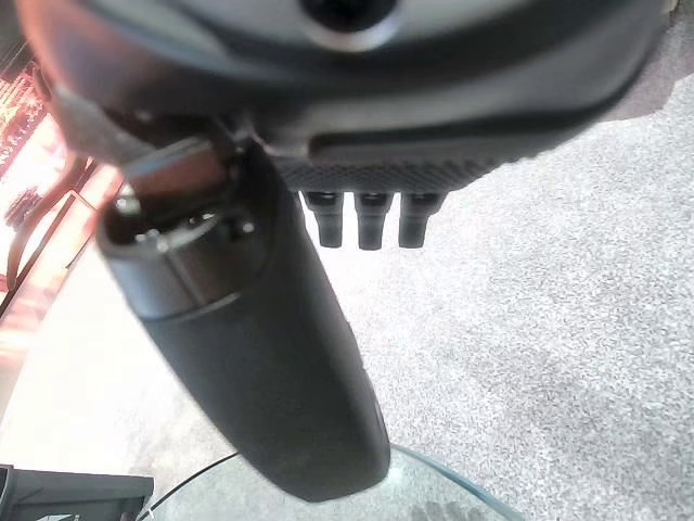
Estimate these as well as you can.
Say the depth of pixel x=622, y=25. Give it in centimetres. around 4.7 centimetres
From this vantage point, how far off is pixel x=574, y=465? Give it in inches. around 15.4 inches
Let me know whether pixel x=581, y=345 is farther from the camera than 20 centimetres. yes
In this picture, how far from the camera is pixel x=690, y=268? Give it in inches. around 15.6 inches
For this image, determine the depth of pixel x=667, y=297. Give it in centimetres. around 39.9 centimetres
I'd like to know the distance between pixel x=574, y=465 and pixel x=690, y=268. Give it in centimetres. around 27.9 centimetres
